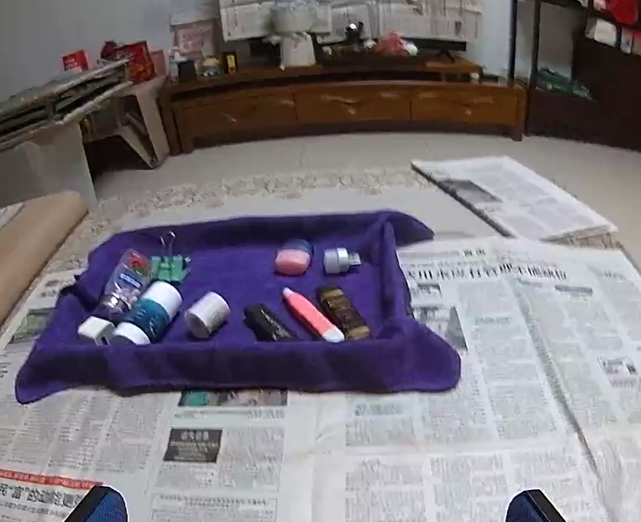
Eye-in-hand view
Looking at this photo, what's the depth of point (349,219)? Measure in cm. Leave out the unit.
48.8

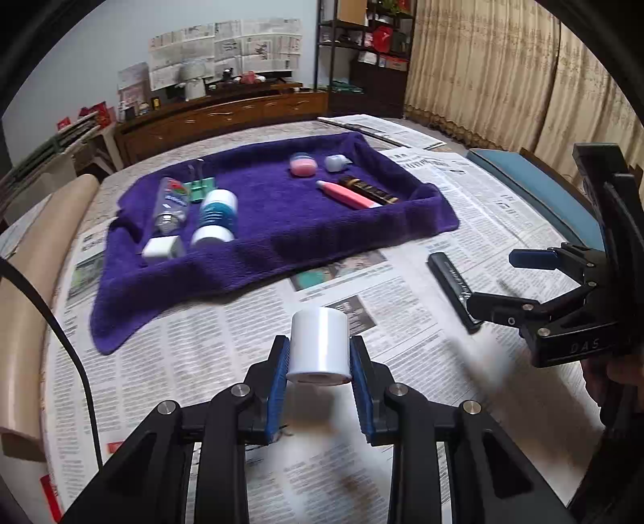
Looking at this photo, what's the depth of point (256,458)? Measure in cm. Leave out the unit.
11.3

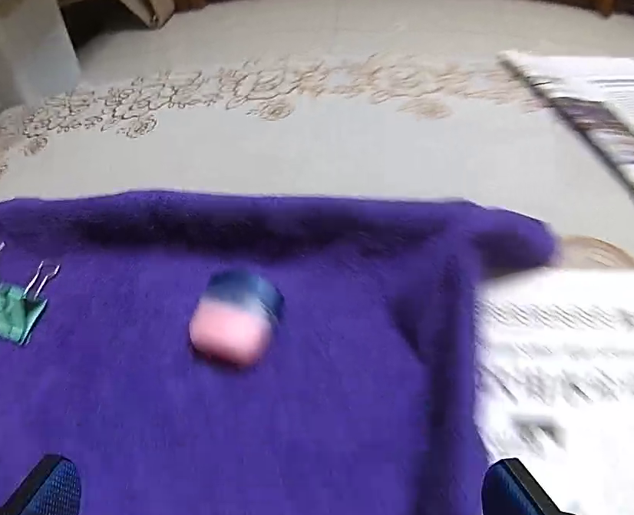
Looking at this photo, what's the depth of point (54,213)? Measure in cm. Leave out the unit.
24.4

